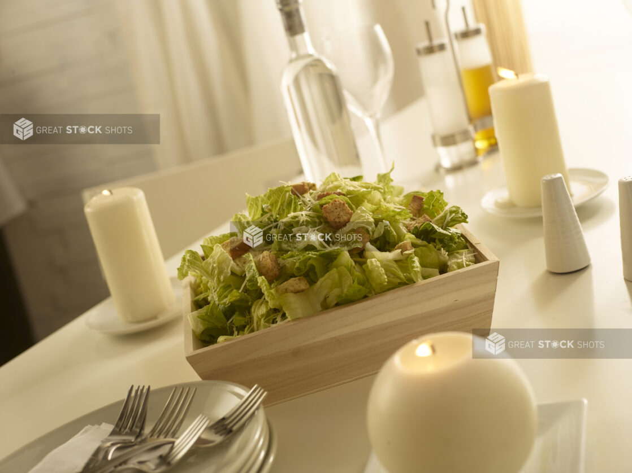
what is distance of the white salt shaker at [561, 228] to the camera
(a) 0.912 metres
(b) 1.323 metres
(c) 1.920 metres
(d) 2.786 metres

a

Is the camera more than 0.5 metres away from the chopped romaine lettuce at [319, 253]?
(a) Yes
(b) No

a

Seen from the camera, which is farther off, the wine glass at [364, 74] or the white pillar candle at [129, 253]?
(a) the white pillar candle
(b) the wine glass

b

